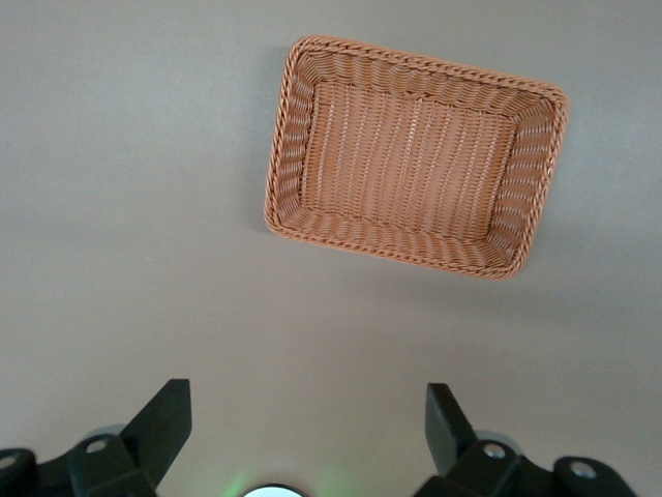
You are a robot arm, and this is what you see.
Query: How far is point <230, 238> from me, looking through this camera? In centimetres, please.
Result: 58.4 cm
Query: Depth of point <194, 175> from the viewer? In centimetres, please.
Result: 56.4 cm
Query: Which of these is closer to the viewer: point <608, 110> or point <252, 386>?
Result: Point <608, 110>
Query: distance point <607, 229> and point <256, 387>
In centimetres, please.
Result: 57.8 cm
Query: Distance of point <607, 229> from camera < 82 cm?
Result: Yes
